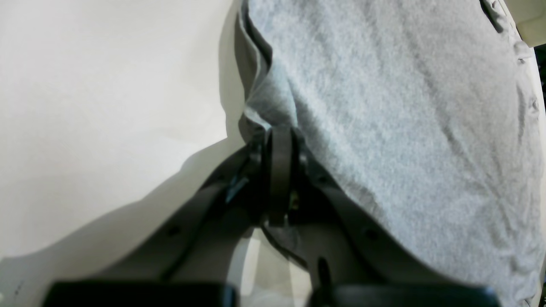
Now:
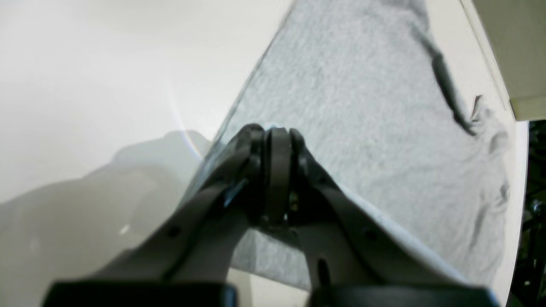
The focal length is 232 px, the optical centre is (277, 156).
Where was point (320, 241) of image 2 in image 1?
on the gripper
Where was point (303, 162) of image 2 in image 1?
on the gripper
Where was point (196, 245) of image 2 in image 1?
on the gripper
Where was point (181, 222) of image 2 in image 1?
on the gripper
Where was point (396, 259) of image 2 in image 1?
on the gripper
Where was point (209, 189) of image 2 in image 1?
on the gripper
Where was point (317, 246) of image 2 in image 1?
on the gripper
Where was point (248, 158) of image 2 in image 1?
on the gripper
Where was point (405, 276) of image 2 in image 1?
on the gripper
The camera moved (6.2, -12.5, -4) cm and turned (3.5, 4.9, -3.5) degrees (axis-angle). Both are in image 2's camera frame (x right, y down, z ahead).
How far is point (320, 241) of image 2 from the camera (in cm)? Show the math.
In image 1: it moves with the camera, so can't triangulate
Depth by eye: about 7.9 cm
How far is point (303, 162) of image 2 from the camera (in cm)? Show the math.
In image 1: it moves with the camera, so can't triangulate
Depth by eye: about 9.4 cm
